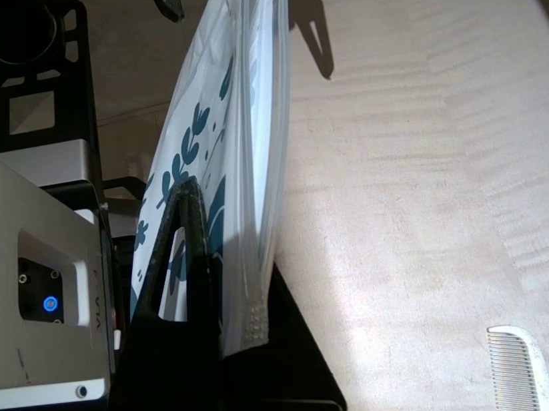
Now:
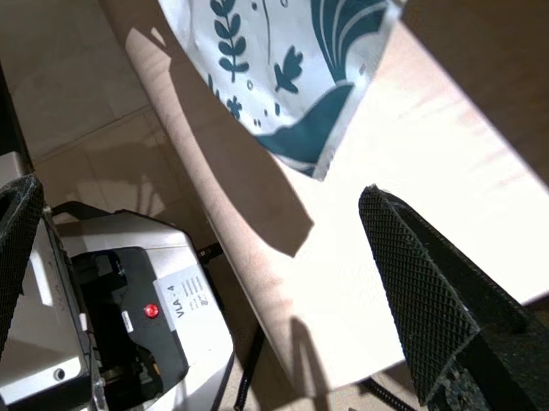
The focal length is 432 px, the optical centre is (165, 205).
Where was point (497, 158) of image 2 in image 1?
out of view
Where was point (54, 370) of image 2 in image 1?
[76, 386]
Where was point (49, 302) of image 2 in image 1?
[85, 320]
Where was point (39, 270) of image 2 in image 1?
[83, 282]
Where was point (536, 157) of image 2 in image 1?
out of view
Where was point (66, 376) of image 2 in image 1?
[88, 394]
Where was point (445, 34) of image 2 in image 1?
out of view
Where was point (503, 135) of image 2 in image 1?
out of view
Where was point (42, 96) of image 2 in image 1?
[125, 53]
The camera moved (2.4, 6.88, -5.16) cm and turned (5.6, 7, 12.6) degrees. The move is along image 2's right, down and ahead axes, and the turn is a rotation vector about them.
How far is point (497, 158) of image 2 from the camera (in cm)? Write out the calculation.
Match in image 1: out of view, so can't triangulate
Depth by eye ≈ 30.9 cm
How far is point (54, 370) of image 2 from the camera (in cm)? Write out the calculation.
Match in image 1: (76, 386)
Lens distortion: small
Without the rotation = (76, 386) rotated by (-5.6, -7, -12.6) degrees = (64, 466)
Shift in y = 466 - 370 = 96 px
Pixels from centre = 466 - 205 = 261 px
Depth = (focal length × move down - pixels from centre × move ahead) / shift = (432 × 6.88 - 261 × (-5.16)) / 96 = (2972.16 - (-1346.76)) / 96 = 4318.92 / 96 = 45.0 cm
